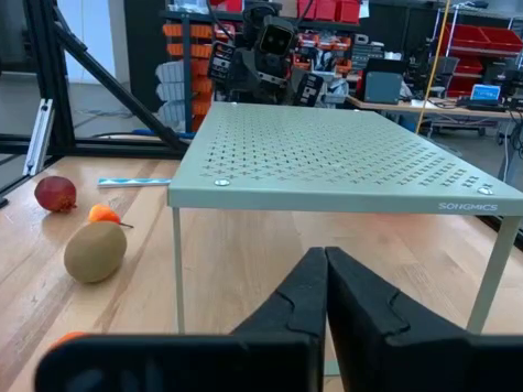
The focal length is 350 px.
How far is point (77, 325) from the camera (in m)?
0.298
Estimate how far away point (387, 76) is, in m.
2.255
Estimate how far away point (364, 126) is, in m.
0.407
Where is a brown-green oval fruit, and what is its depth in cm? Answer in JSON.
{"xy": [96, 247], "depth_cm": 34.2}
